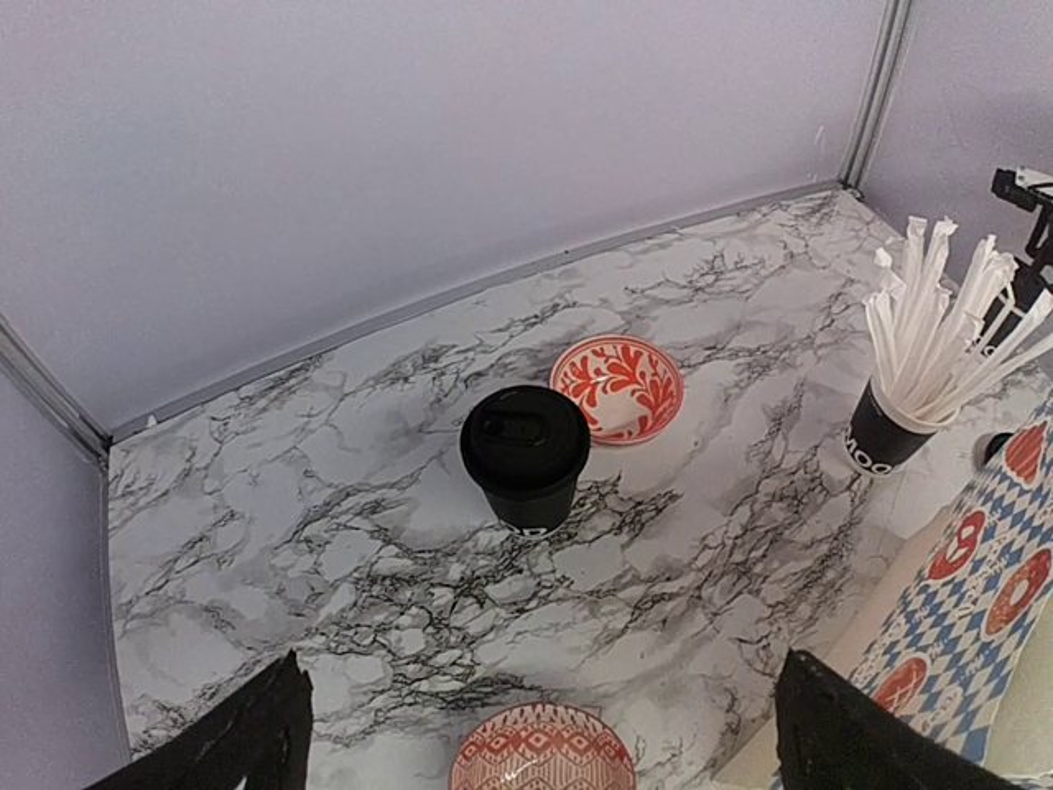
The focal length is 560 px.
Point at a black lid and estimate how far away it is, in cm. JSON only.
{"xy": [524, 435], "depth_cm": 37.1}
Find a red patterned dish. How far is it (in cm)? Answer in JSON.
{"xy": [532, 748], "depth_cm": 33.0}
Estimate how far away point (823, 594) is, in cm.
40.3
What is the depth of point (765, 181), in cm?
74.0
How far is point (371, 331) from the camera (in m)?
0.604
